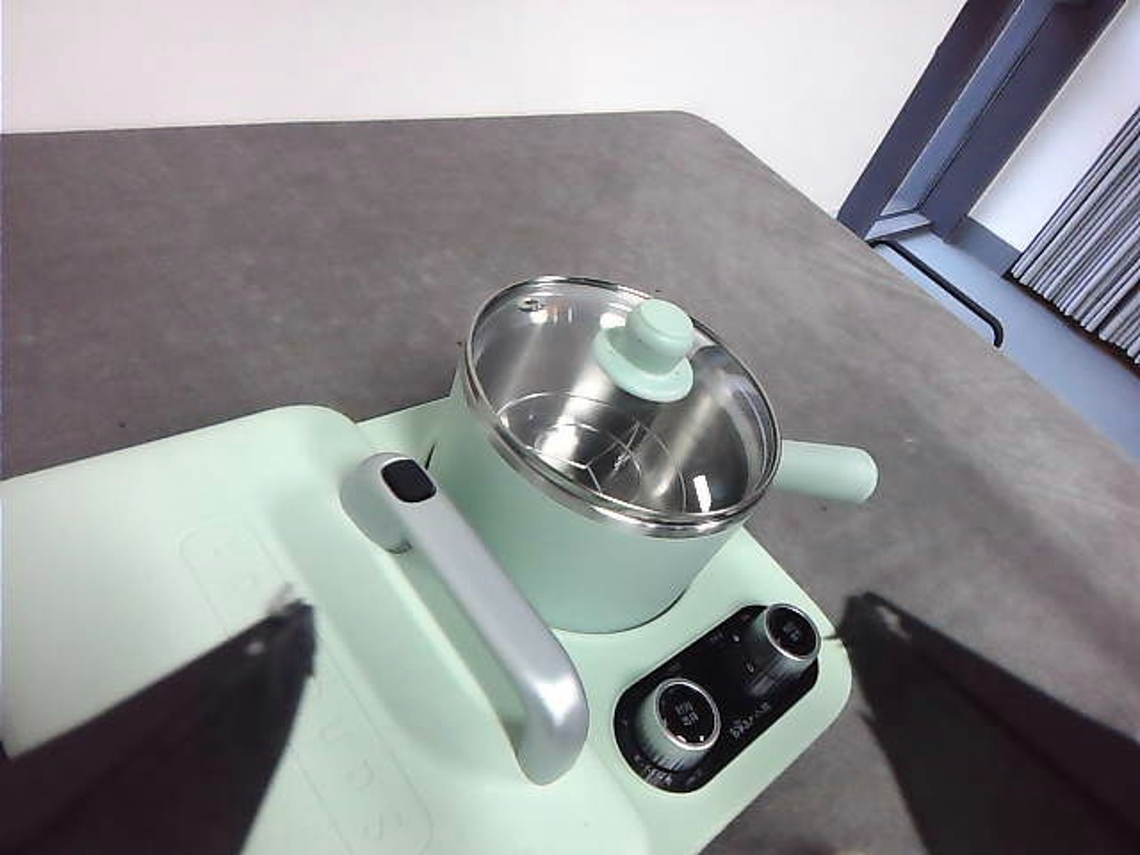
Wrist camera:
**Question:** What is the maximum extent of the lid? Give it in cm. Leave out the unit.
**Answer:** 15.3

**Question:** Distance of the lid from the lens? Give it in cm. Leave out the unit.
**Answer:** 37.5

